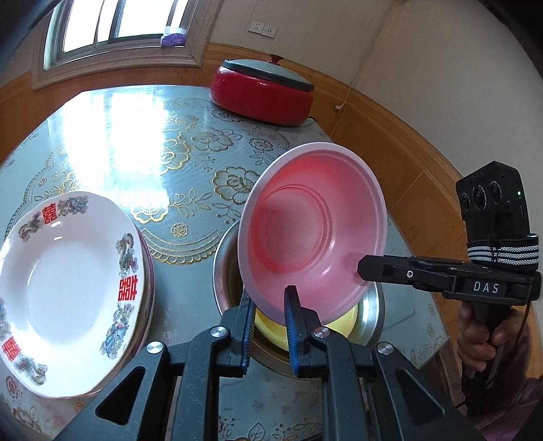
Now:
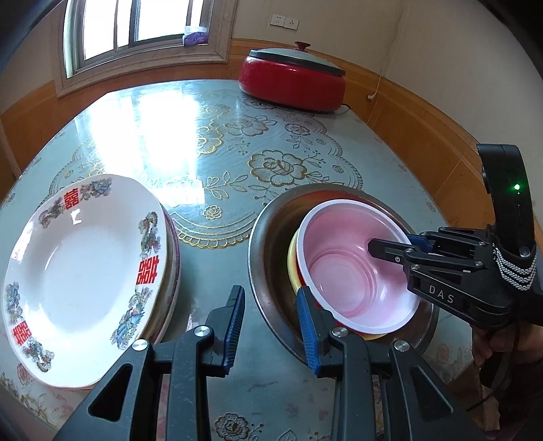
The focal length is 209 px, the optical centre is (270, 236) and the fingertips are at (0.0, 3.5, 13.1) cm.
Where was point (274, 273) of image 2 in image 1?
[236, 288]
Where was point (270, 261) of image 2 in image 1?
[232, 276]
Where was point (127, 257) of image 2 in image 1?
[105, 273]
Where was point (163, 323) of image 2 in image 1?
[142, 334]
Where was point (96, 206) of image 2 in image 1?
[74, 223]
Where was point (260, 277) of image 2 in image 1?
[223, 292]
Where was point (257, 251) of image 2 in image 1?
[222, 267]
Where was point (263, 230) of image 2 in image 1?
[227, 248]
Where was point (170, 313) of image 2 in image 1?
[148, 326]
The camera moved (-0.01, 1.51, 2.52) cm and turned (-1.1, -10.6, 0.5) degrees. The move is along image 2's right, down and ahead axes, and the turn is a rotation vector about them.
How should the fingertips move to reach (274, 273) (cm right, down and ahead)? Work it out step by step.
Match in image 1: (236, 288)
Lens distortion: too large to triangulate
Depth ≈ 14.3 cm
Right of the camera = (x - centre x) * depth / focal length = (274 - 270) * 14.3 / 209 = 0.3 cm
Down from the camera = (y - centre y) * depth / focal length = (273 - 236) * 14.3 / 209 = 2.5 cm
Offset = (right, down, depth) - fingertips = (0.3, 2.5, 14.3) - (0.0, 3.5, 13.1) = (0.3, -1.0, 1.2) cm
Between the fingers? maybe
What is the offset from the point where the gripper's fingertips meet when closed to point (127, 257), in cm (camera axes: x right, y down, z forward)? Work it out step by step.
Match in image 1: (105, 273)
Lens distortion: too large to triangulate
Depth ≈ 15.1 cm
Right of the camera ≈ -12.6 cm
Down from the camera ≈ 1.8 cm
Offset = (right, down, depth) - fingertips = (-12.6, 1.8, 15.1) - (0.0, 3.5, 13.1) = (-12.6, -1.7, 2.0) cm
Between the fingers? no
